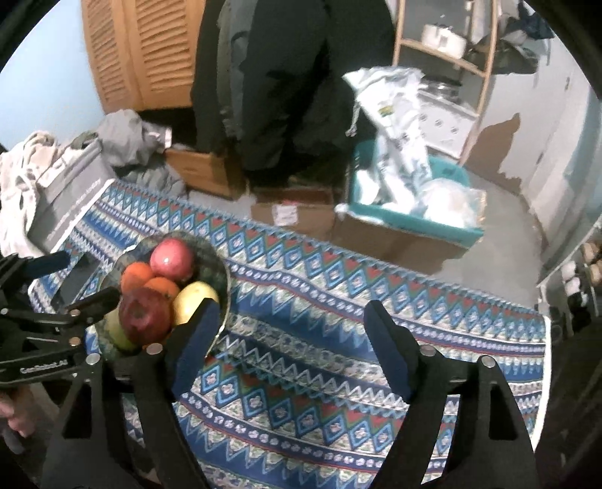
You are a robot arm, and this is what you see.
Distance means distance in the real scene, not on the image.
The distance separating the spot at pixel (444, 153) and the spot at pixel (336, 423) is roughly 742 mm.
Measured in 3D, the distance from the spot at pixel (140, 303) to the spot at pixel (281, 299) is 176 mm.
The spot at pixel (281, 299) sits 298 mm from the camera.
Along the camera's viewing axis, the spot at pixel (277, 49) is 350 mm out.
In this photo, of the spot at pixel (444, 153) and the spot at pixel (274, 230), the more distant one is the spot at pixel (444, 153).
